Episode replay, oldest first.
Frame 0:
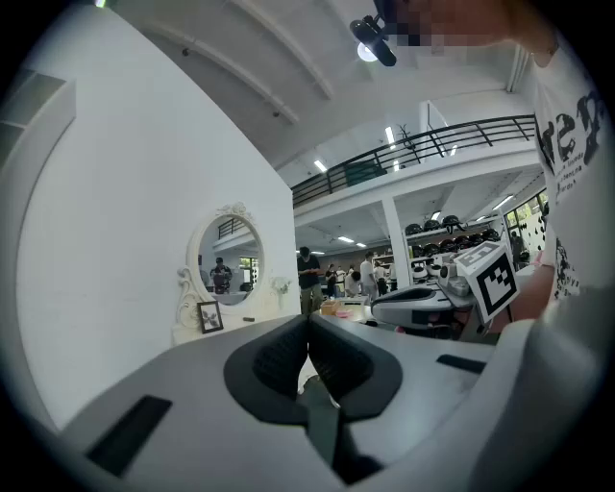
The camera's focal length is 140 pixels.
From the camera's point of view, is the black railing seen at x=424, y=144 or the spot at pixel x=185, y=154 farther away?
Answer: The black railing seen at x=424, y=144 lies farther out.
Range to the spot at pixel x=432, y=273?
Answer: I'd say 2.26 m.
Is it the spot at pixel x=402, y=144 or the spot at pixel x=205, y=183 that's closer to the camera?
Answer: The spot at pixel x=205, y=183, it seems.
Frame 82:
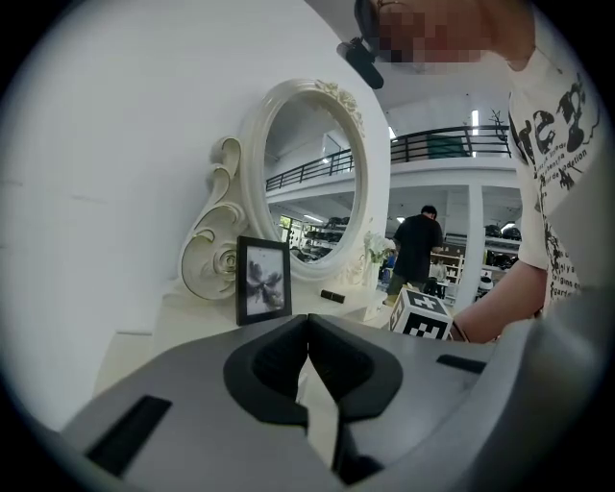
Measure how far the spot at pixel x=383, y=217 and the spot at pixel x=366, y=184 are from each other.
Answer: 0.31 m
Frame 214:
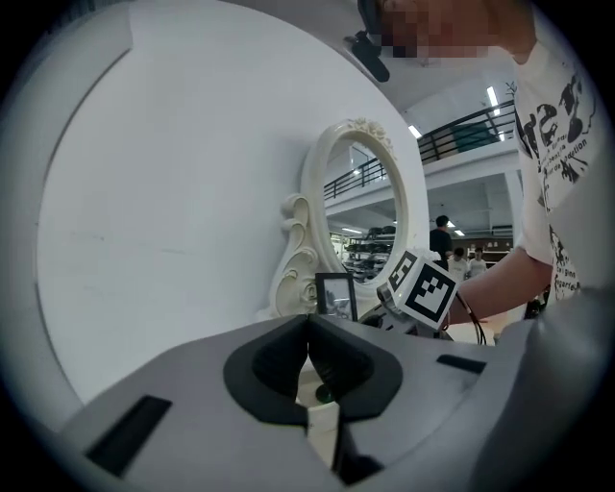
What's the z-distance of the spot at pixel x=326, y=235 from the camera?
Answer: Somewhere near 0.37 m.
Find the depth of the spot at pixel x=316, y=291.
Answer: Roughly 0.33 m from the viewpoint.
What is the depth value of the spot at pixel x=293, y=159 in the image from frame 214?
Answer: Its depth is about 0.39 m.
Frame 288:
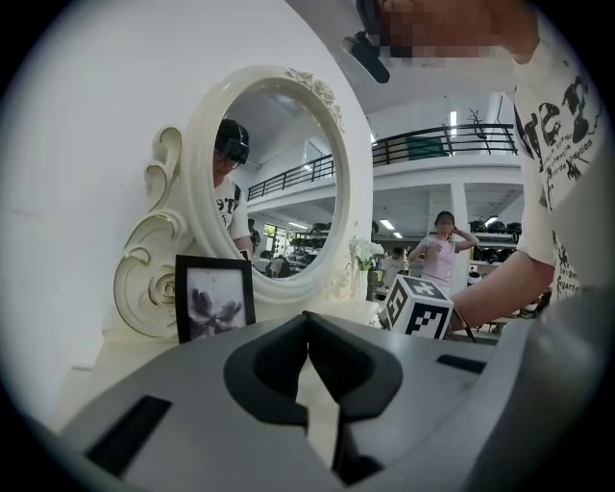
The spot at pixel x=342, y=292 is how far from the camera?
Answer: Somewhere near 0.55 m.
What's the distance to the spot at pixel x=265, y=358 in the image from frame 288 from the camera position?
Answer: Maybe 0.06 m.
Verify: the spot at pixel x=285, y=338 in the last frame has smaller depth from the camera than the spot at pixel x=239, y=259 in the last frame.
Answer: Yep.
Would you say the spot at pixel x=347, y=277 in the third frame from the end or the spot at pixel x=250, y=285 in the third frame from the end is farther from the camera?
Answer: The spot at pixel x=347, y=277 in the third frame from the end is more distant.
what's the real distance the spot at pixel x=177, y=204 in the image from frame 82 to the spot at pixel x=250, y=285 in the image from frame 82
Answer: ~0.21 m
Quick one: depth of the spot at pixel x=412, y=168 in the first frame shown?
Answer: The spot at pixel x=412, y=168 in the first frame shown sits about 2.43 m away.
